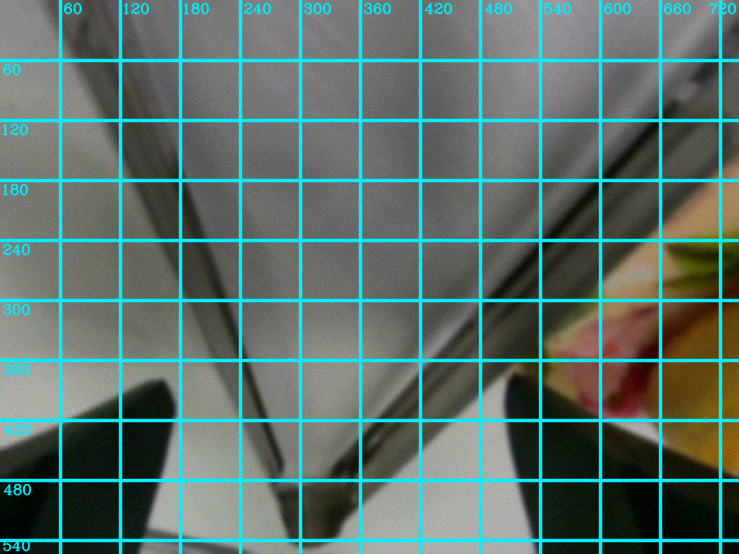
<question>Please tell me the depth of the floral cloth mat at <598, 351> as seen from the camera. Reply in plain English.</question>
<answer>The camera is 16.2 cm from the floral cloth mat at <598, 351>.</answer>
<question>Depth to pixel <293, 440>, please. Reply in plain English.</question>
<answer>Approximately 19.2 cm.</answer>
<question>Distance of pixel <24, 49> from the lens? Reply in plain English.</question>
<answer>It's 9.3 cm away.</answer>
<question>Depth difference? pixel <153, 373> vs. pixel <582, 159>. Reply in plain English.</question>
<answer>3.2 cm behind.</answer>
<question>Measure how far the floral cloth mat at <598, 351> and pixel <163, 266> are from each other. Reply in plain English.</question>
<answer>Roughly 11.7 cm in a straight line.</answer>
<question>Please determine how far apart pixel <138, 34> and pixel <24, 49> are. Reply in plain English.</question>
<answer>They're about 1.8 cm apart.</answer>
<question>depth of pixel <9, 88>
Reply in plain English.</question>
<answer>Somewhere near 9.7 cm.</answer>
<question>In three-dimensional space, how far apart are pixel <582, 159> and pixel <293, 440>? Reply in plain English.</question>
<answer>My estimate is 12.6 cm.</answer>
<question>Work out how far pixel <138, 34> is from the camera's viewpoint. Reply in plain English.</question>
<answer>Depth: 9.4 cm.</answer>
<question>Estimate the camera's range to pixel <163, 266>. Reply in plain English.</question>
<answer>Roughly 12.9 cm from the viewpoint.</answer>
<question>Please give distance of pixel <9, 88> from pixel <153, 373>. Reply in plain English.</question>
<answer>About 8.3 cm apart.</answer>
